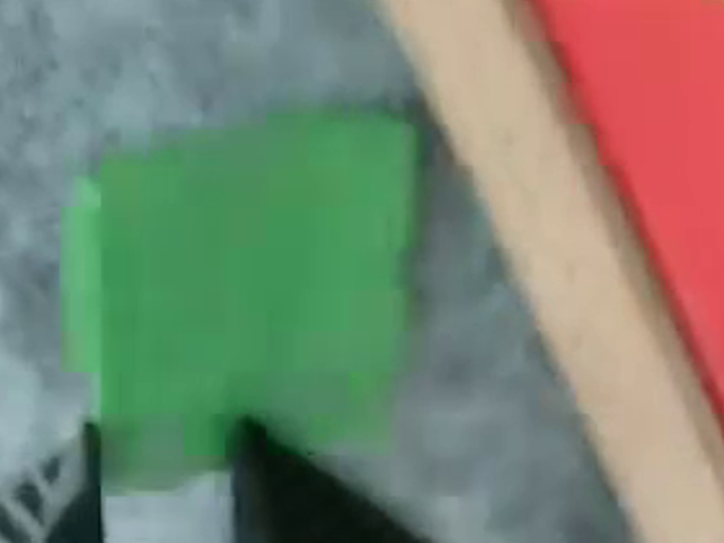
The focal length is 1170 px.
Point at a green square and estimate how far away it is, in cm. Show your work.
Location: (234, 257)
Endpoints: (66, 333), (405, 259)
Size in the image = sqrt((405 - 66)**2 + (333 - 259)**2) = 347 px
True size ~ 3.4 cm
Distance = focal length * true size / size in the image = 1170 * 3.4 / 347 = 11.5 cm
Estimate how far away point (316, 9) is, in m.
0.11
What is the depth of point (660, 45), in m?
0.11
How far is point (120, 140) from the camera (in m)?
0.12
